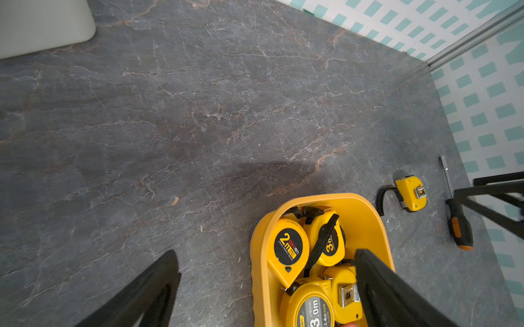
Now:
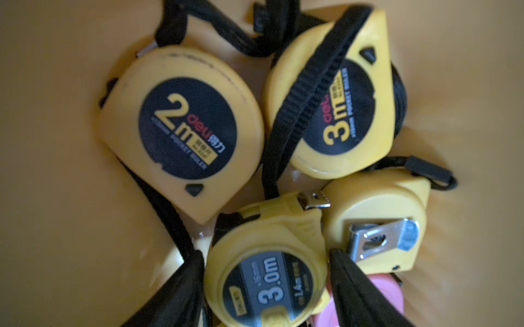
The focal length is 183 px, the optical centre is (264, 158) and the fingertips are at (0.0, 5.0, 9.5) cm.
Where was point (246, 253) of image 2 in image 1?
[306, 297]
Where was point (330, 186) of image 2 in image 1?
[326, 270]
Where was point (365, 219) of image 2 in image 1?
[342, 283]
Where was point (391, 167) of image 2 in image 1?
[345, 263]
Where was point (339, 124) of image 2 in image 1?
[330, 244]
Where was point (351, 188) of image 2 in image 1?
[336, 271]
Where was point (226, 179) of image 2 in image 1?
[298, 264]
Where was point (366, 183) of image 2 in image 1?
[339, 268]
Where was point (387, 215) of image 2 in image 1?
[348, 281]
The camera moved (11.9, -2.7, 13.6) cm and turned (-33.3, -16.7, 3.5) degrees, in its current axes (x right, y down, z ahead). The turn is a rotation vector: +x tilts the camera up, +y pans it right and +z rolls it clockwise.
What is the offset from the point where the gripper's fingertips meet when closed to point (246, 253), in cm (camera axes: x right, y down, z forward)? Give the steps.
Match in image 1: (306, 297)
Lens distortion: small
With the camera's turn undone = (306, 297) rotated by (33.3, 16.7, -3.5) degrees = (357, 173)
Disparity in x = 357 - 246 = 111 px
Pixels from centre = 357 - 264 = 93 px
Depth = (focal length · move right - pixels from centre · move ahead) / disparity = (183 · 11.9 - 93 · 13.6) / 111 = (2177.7 - 1264.8) / 111 = 912.9 / 111 = 8.2 cm
Right of the camera ≈ -0.8 cm
Down from the camera ≈ 4.0 cm
Offset = (right, down, depth) - fingertips = (-0.8, 4.0, 8.2) - (0.0, 5.0, 9.5) = (-0.8, -1.0, -1.3) cm
Is that point where the fingertips would close? maybe
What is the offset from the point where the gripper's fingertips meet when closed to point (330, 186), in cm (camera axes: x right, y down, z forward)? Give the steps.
Match in image 1: (326, 270)
Lens distortion: small
With the camera's turn undone = (326, 270) rotated by (33.3, 16.7, -3.5) degrees = (383, 153)
Disparity in x = 383 - 330 = 53 px
Pixels from centre = 383 - 264 = 119 px
Depth = (focal length · move right - pixels from centre · move ahead) / disparity = (183 · 11.9 - 119 · 13.6) / 53 = (2177.7 - 1618.4) / 53 = 559.3 / 53 = 10.6 cm
Right of the camera = (x - centre x) · depth / focal length = (330 - 264) · 10.6 / 183 = 3.8 cm
Down from the camera = (y - centre y) · depth / focal length = (186 - 158) · 10.6 / 183 = 1.6 cm
Offset = (right, down, depth) - fingertips = (3.8, 1.6, 10.6) - (0.0, 5.0, 9.5) = (3.8, -3.4, 1.1) cm
Is that point where the fingertips would close? no
